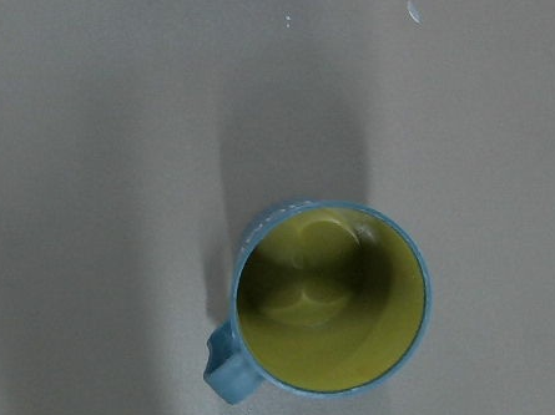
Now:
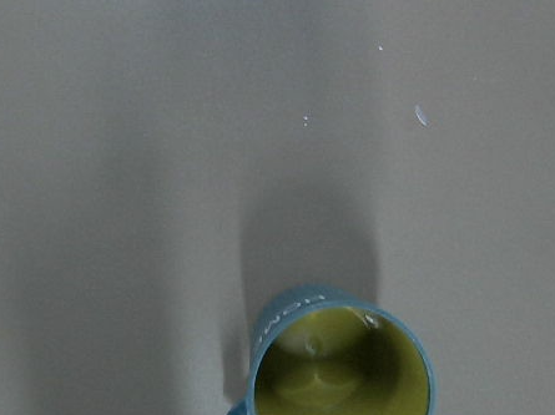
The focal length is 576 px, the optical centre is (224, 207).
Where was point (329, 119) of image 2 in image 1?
[314, 17]
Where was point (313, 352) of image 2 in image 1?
[300, 269]
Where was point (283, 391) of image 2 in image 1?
[269, 311]
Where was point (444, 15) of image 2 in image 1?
out of view
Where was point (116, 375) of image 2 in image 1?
[93, 300]
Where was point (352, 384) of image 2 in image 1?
[342, 301]
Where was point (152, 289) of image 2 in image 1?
[128, 208]
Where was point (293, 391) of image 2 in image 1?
[280, 311]
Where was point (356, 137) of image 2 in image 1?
[343, 38]
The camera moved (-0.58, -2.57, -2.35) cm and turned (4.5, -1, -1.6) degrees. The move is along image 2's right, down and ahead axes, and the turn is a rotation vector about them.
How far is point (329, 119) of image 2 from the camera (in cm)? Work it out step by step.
In image 1: (314, 17)
Lens distortion: small
Corrected for the turn = (314, 17) rotated by (-4.5, 1, 1.6) degrees = (327, 68)
Parallax in y = 68 - 119 = -51 px
Pixels from centre = 68 - 207 = -139 px
Depth = (focal length * move down - pixels from centre * move ahead) / parallax = (576 * (-2.57) - (-139) * (-2.35)) / (-51) = (-1480.32 - 326.65) / (-51) = -1806.97 / (-51) = 35.4 cm
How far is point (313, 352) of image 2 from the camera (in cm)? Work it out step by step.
In image 1: (300, 269)
Lens distortion: small
Corrected for the turn = (300, 269) rotated by (-4.5, 1, 1.6) degrees = (309, 318)
Parallax in y = 318 - 352 = -34 px
Pixels from centre = 318 - 207 = 111 px
Depth = (focal length * move down - pixels from centre * move ahead) / parallax = (576 * (-2.57) - 111 * (-2.35)) / (-34) = (-1480.32 - (-260.85)) / (-34) = -1219.47 / (-34) = 35.9 cm
